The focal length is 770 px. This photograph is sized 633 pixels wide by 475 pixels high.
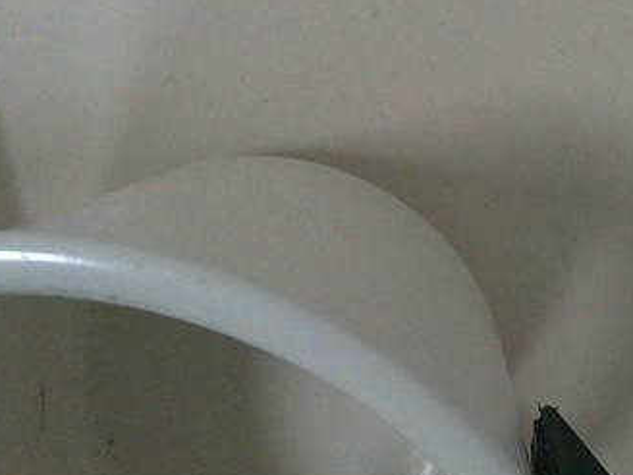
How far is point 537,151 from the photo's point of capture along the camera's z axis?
0.440ft

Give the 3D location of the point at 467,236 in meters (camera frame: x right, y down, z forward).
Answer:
(0.028, 0.000, 0.139)

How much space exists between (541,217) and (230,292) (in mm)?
88

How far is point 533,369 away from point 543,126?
0.05 m

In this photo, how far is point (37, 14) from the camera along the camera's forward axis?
5.46 inches

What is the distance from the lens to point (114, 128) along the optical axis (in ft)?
0.47

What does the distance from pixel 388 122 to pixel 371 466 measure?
2.47 inches

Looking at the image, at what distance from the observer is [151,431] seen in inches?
5.65

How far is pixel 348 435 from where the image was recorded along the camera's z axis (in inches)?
5.51

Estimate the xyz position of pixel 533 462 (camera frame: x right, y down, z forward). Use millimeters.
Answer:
(26, 27, 90)

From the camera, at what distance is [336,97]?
136 mm

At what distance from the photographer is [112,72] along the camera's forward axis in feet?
0.46

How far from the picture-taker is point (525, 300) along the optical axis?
0.14 meters

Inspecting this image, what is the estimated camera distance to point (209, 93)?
139 mm

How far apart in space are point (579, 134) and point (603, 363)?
0.148 feet

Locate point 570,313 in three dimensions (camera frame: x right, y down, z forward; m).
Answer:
(0.048, 0.014, 0.141)

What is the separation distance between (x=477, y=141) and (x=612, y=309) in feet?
0.14

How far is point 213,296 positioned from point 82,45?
0.296 feet
